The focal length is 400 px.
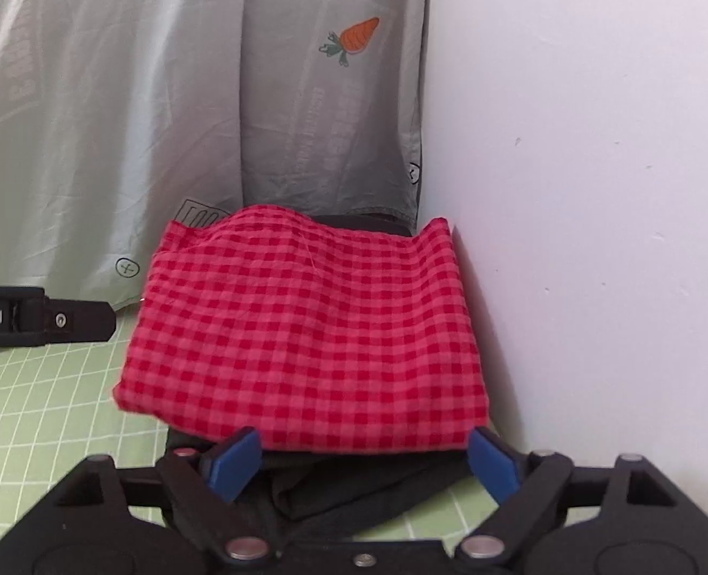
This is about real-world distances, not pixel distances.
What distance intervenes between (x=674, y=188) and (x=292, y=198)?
33.7 cm

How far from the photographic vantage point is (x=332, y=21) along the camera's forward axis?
292mm

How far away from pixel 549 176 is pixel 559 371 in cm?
11.3

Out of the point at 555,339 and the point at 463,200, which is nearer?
the point at 555,339

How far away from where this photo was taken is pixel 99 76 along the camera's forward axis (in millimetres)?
270

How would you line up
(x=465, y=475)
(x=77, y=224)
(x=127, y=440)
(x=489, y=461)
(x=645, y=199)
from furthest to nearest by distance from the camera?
(x=77, y=224) > (x=127, y=440) > (x=465, y=475) > (x=645, y=199) > (x=489, y=461)

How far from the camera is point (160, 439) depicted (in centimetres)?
29.9

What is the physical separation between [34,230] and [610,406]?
529 millimetres

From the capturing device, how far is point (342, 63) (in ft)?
1.049

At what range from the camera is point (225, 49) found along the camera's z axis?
28.4cm

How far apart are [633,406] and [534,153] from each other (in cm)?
14.6

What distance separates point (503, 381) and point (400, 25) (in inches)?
12.53

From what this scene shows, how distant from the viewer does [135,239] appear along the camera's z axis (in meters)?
0.367

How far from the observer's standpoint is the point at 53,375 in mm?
361

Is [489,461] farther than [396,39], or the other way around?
[396,39]

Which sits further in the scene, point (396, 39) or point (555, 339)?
point (396, 39)

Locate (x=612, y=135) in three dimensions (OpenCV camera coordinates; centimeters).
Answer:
(11.3, -7.1, 14.2)

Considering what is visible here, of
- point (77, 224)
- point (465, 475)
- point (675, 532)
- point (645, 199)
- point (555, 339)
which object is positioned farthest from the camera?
point (77, 224)

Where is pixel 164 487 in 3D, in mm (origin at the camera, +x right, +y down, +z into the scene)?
(-42, 42, 73)

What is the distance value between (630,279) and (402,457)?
183 millimetres

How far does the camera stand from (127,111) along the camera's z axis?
0.297m

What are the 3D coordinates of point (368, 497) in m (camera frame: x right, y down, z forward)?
(0.009, 0.138, 0.240)

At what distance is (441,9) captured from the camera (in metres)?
0.268
